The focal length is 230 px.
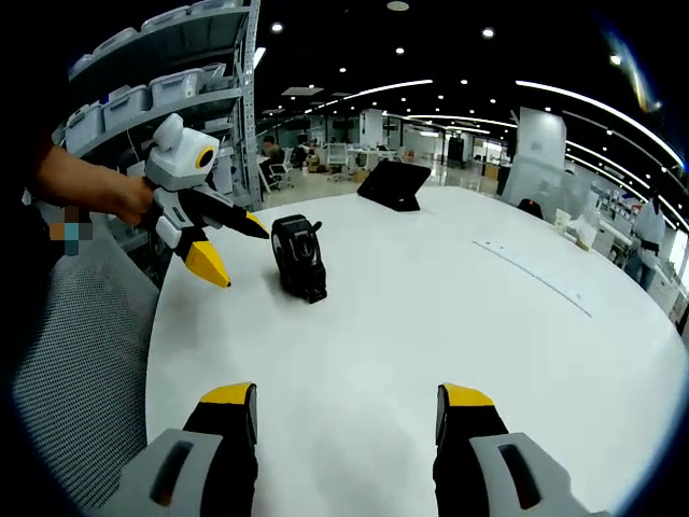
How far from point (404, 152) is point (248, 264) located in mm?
5496

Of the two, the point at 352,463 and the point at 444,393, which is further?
the point at 352,463

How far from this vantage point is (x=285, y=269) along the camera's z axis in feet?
0.94

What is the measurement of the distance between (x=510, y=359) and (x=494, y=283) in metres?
0.15

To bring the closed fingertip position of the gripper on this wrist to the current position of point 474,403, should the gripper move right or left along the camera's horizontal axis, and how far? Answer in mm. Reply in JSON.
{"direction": "right", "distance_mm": 50}

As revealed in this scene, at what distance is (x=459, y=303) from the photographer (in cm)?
26.5

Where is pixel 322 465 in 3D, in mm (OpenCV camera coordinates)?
(-18, 134, 117)

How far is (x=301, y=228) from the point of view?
26.2cm

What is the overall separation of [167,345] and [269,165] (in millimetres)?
4328

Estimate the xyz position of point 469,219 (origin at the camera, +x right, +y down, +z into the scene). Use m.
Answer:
(0.331, -0.149, 0.545)

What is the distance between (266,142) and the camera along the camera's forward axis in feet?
13.43

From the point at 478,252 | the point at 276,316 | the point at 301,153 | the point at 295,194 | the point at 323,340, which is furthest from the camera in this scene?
the point at 301,153

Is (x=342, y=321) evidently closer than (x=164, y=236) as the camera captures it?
No

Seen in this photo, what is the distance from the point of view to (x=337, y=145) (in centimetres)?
455.9

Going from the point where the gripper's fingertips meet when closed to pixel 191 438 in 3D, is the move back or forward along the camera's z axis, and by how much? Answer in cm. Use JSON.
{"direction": "back", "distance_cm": 7.7}

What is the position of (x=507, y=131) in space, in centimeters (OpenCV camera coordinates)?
(384.7, -343.1, 367.7)

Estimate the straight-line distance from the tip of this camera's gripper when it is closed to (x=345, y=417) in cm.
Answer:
5.6

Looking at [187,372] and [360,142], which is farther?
[360,142]

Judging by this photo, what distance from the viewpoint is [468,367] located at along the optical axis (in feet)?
0.60

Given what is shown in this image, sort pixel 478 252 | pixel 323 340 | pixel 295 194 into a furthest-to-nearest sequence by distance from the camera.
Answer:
pixel 295 194
pixel 478 252
pixel 323 340

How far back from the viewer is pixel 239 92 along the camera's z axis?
0.66 meters

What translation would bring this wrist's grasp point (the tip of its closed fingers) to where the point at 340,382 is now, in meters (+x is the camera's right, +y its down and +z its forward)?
(-0.010, 0.031, 0.053)

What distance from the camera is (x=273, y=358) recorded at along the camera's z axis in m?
0.20

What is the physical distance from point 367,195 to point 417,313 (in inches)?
20.23

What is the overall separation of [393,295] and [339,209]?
35.5 centimetres

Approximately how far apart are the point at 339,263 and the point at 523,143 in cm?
524.6

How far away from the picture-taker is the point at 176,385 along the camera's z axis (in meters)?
0.16
